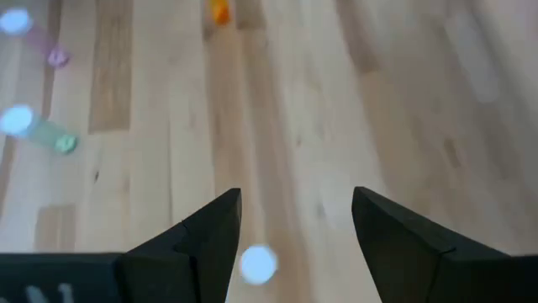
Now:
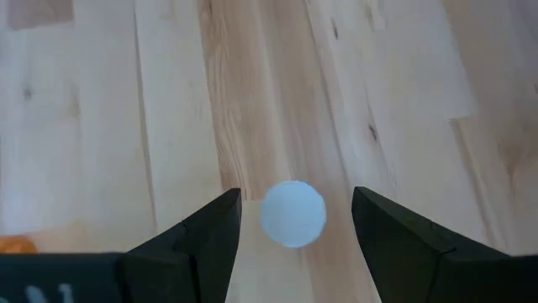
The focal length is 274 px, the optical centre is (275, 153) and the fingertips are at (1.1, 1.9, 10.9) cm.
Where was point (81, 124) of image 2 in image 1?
[130, 194]
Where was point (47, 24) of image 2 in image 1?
[113, 130]
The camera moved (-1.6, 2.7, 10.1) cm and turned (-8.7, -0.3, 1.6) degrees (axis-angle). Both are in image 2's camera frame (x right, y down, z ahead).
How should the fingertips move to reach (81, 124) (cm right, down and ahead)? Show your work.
Match in image 1: (130, 194)
Lens distortion: small
Without the rotation = (130, 194) rotated by (8.7, 0.3, -1.6) degrees = (134, 156)
Parallax in x = 134 - 81 = 53 px
Pixels from centre = 134 - 275 = -141 px
Depth = (focal length * move right - pixels from centre * move ahead) / parallax = (274 * (-1.6) - (-141) * 10.1) / 53 = (-438.4 - (-1424.1)) / 53 = 985.7 / 53 = 18.6 cm
Right of the camera = (x - centre x) * depth / focal length = (81 - 275) * 18.6 / 274 = -13.2 cm
Down from the camera = (y - centre y) * depth / focal length = (124 - 153) * 18.6 / 274 = -2.0 cm
Offset = (right, down, depth) - fingertips = (-13.2, -2.0, 18.6) - (1.1, 1.9, 10.9) = (-14.3, -3.9, 7.7) cm
Between the fingers? no
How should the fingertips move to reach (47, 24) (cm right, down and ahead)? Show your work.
Match in image 1: (113, 130)
Lens distortion: small
Without the rotation = (113, 130) rotated by (8.7, 0.3, -1.6) degrees = (110, 92)
Parallax in y = 92 - 24 = 68 px
Pixels from centre = 92 - 153 = -61 px
Depth = (focal length * move down - pixels from centre * move ahead) / parallax = (274 * 2.7 - (-61) * 10.1) / 68 = (739.8 - (-616.1)) / 68 = 1355.9 / 68 = 19.9 cm
Right of the camera ~ -16.8 cm
Down from the camera ~ -9.5 cm
Offset = (right, down, depth) - fingertips = (-16.8, -9.5, 19.9) - (1.1, 1.9, 10.9) = (-17.9, -11.4, 9.0) cm
Between the fingers? no
